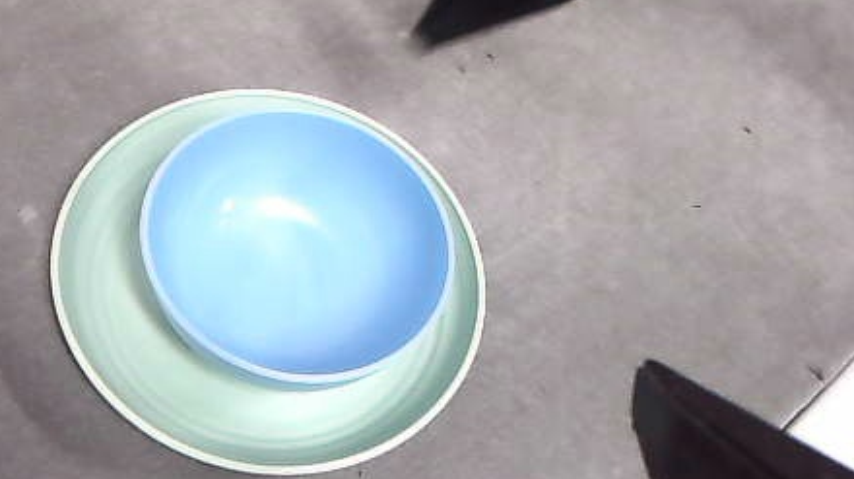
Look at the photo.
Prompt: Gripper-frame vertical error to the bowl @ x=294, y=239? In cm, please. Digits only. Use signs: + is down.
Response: 10.9

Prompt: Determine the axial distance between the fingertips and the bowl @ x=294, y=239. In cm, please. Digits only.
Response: 29.1

